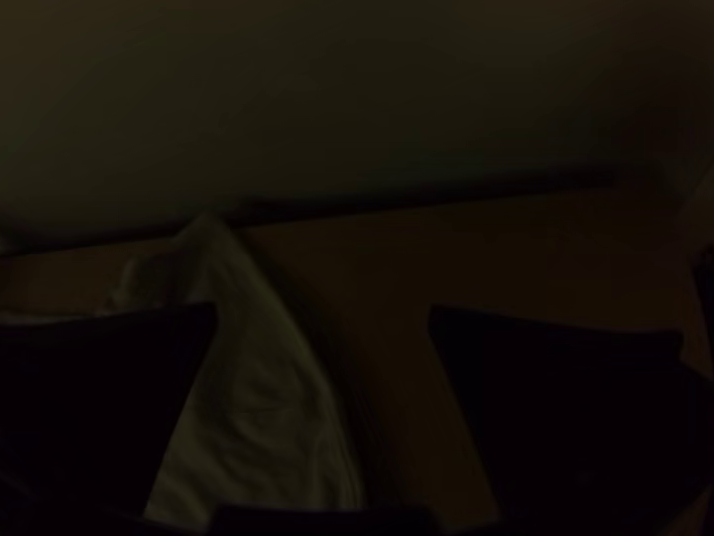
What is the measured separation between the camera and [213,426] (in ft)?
0.671

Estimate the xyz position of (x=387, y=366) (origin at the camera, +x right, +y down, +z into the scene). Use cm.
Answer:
(2.0, 6.5, 21.6)

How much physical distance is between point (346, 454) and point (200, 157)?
0.765 ft

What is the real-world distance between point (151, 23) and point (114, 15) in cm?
2.5

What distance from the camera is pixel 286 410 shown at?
0.208 meters

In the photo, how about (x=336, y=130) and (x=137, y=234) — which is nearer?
(x=336, y=130)

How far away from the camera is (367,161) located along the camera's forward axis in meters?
0.255

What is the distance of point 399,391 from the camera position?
8.21 inches

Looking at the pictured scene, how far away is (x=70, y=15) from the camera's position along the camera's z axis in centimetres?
9.8

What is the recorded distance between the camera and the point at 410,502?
177 millimetres

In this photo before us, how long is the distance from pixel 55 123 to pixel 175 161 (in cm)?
11.1

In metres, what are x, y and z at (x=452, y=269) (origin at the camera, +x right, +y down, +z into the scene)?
(0.069, 0.002, 0.238)

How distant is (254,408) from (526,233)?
9.23 inches

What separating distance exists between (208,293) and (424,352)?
0.545 ft

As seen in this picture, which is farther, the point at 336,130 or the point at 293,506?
the point at 336,130

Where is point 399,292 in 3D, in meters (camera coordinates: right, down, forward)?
(0.029, 0.017, 0.236)

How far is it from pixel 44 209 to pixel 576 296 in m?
0.515

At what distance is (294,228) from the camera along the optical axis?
26.7 centimetres

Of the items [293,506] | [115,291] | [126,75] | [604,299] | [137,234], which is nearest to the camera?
[126,75]

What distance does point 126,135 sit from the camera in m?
0.195

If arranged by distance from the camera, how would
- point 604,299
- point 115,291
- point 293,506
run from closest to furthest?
point 293,506
point 604,299
point 115,291

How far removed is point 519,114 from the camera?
0.217 meters

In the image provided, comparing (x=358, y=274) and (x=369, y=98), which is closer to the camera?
(x=369, y=98)
